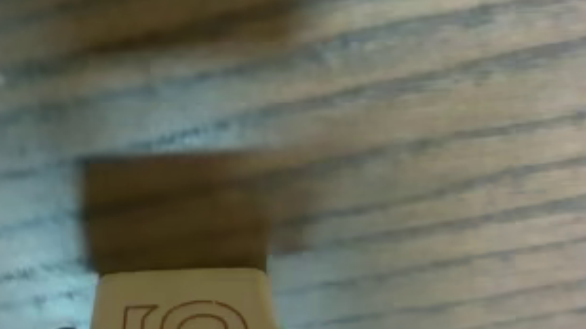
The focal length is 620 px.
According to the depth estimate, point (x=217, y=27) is 9 cm from the camera.
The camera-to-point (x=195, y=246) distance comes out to 11 cm.
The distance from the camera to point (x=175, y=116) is 9 cm.
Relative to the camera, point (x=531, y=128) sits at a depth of 10 cm.
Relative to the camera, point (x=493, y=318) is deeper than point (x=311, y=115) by 3 cm.
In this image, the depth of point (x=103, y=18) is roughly 8 cm.
